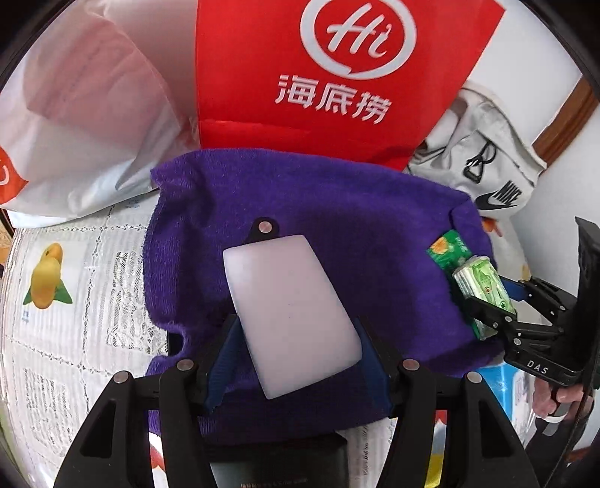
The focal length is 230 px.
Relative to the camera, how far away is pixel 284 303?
11.5 centimetres

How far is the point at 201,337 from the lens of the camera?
108 mm

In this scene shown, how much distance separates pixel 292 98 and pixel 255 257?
129mm

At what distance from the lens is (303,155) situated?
185 mm

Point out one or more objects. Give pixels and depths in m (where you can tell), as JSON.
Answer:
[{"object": "worktop", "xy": [67, 322]}, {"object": "white block", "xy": [293, 315], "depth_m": 0.113}, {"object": "dark flat case", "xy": [277, 461]}, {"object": "stiff red paper bag", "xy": [337, 75], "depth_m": 0.130}, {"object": "crumpled white plastic bag", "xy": [82, 124]}]

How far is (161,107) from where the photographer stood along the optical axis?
5.24 inches

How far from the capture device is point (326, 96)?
147 millimetres

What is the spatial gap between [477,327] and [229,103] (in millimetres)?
317

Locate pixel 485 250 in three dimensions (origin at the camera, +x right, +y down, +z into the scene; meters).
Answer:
(0.235, -0.013, 0.215)

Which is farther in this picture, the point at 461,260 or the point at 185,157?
the point at 461,260

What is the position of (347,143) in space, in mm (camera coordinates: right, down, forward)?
(48, -110, 193)

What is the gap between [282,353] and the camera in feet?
0.337

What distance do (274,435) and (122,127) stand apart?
217 millimetres

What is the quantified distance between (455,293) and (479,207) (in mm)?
167

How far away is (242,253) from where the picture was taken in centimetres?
12.6

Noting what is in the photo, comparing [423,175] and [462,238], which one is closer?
[462,238]

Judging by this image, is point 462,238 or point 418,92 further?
point 462,238

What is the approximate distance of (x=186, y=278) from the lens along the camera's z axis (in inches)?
4.96
